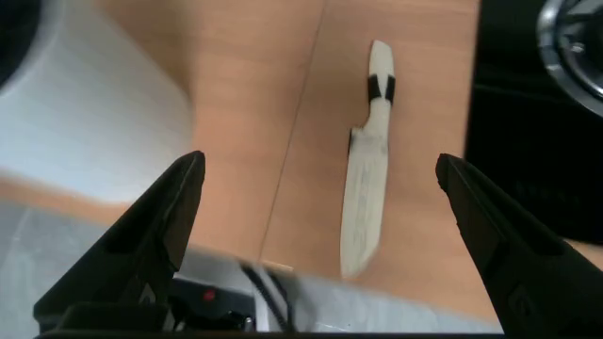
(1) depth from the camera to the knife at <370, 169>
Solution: Looking through the camera, the knife at <370, 169> is about 35.3 cm away.
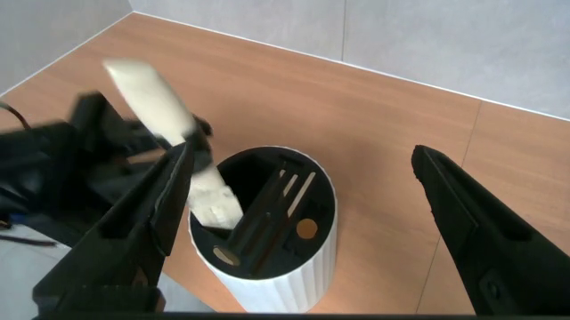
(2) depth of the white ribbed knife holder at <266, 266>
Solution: Looking through the camera, the white ribbed knife holder at <266, 266> is about 25.3 cm away.
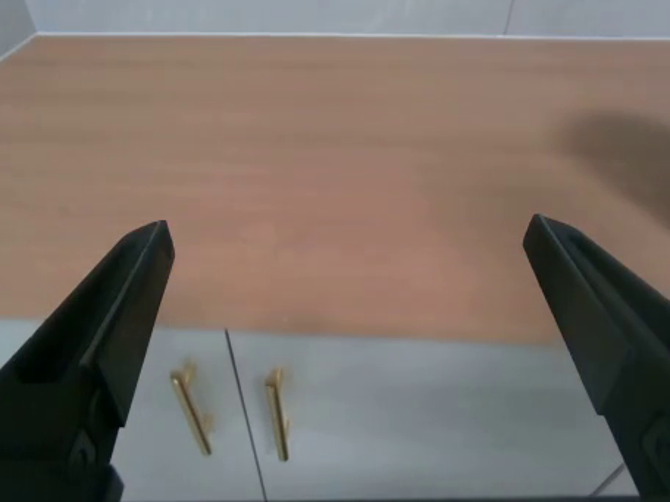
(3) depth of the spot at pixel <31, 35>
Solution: Looking through the camera, the spot at pixel <31, 35> is about 78.3 cm away.
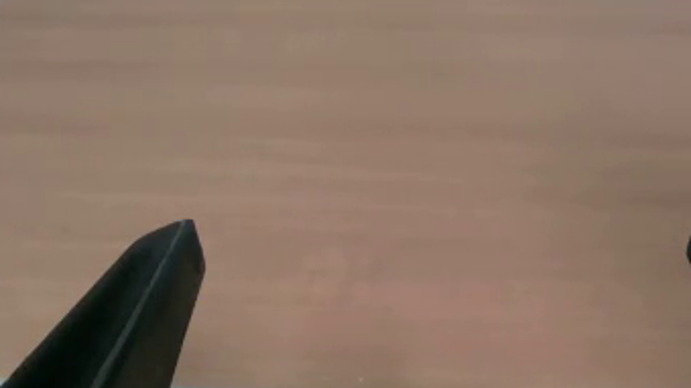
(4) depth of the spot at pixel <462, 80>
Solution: Looking through the camera, the spot at pixel <462, 80> is about 64.4 cm away.
